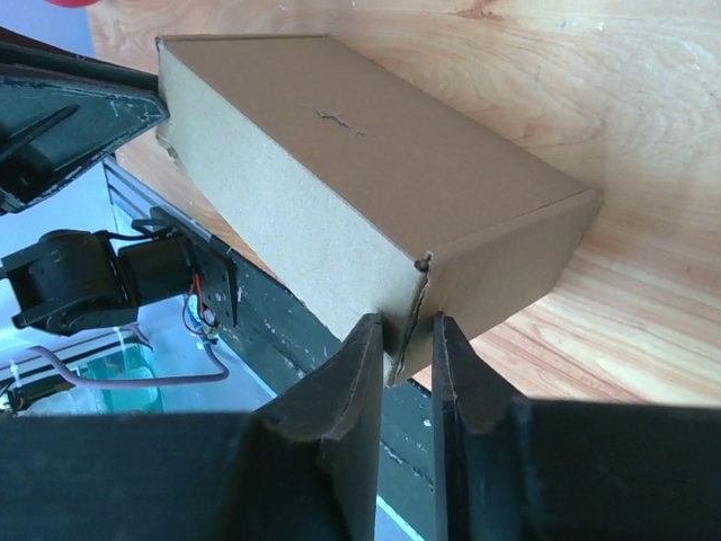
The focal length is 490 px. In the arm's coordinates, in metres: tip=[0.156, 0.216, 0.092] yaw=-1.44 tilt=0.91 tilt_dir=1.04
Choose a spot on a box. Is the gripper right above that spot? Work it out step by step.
Box: at (402, 214)
Spot straight below the gripper: (540, 256)
Error right in the picture ≈ 0.002 m
Error up in the picture ≈ 0.035 m
Picture right, in the arm's axes = (cos(yaw), sin(yaw)) = (cos(-1.44), sin(-1.44)) = (0.130, -0.991)
Picture up, in the arm's axes = (-sin(yaw), cos(yaw)) = (0.991, 0.130)
Move = error right · picture right + error up · picture up = 0.002 · (0.130, -0.991) + 0.035 · (0.991, 0.130) = (0.035, 0.003) m
New position = tip + move = (0.156, 0.216) + (0.035, 0.003) = (0.191, 0.219) m
Distance to move = √(0.035² + 0.003²) = 0.035 m
Lined up (within 0.02 m)? 0.035 ≥ 0.02, so no
